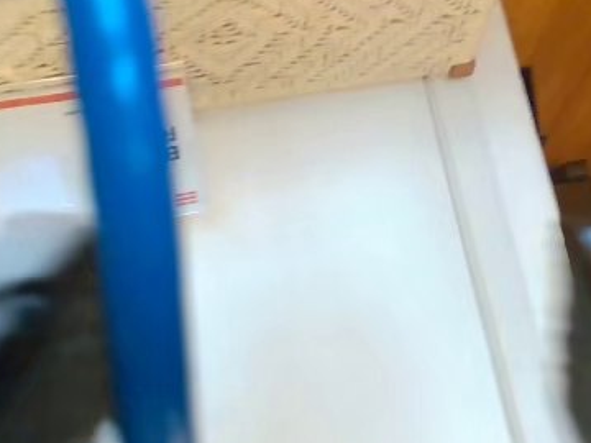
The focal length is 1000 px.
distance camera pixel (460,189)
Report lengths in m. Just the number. 1.62
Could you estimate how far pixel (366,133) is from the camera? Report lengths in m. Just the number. 1.66
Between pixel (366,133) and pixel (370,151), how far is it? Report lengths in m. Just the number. 0.03
